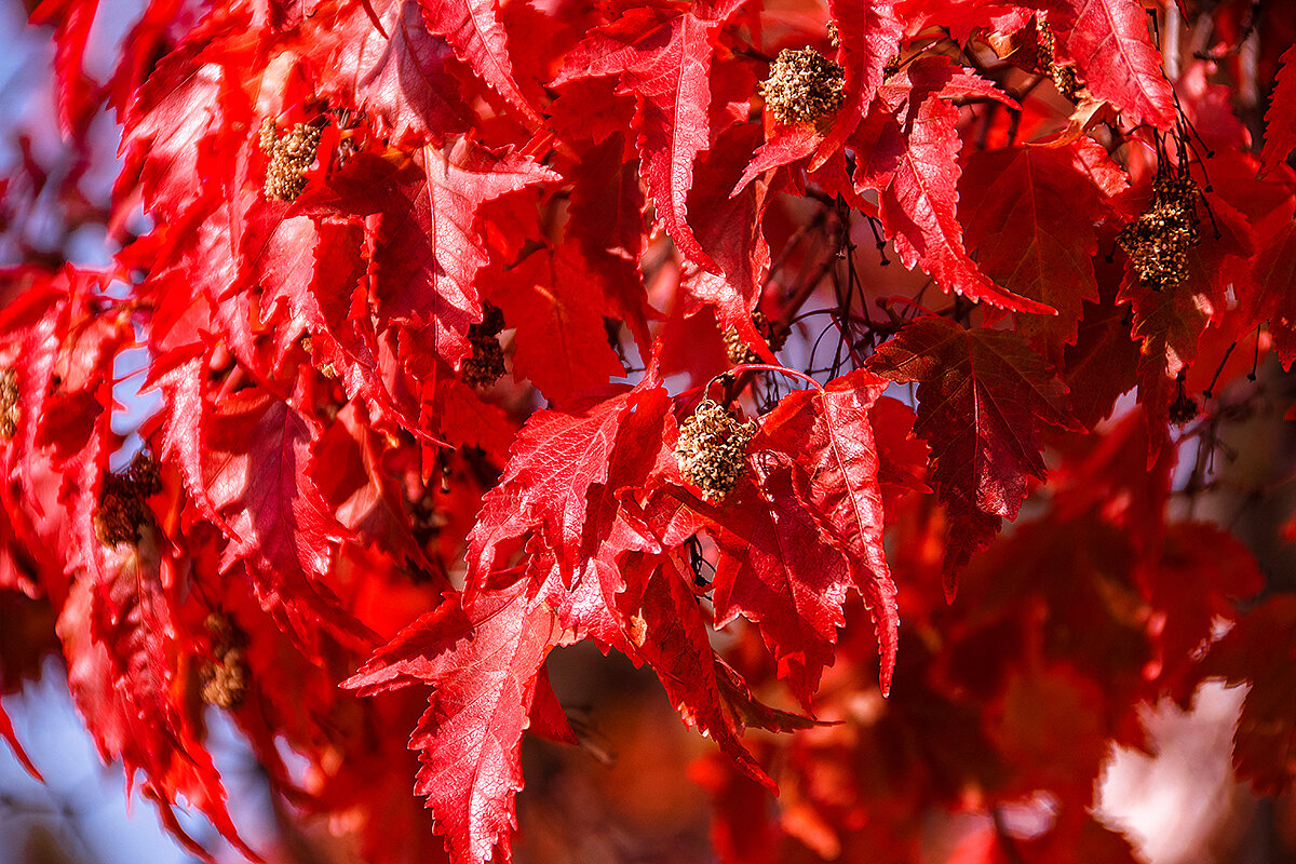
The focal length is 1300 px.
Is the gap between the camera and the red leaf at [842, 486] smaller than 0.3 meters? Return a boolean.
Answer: true
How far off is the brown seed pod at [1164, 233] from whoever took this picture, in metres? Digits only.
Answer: 0.255
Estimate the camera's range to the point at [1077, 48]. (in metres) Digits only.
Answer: 0.229
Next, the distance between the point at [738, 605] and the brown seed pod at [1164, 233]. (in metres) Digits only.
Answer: 0.111
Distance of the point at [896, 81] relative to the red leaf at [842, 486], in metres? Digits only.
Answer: 0.075
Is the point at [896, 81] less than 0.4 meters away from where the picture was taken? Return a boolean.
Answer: true
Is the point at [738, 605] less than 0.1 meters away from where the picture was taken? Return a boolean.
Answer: false
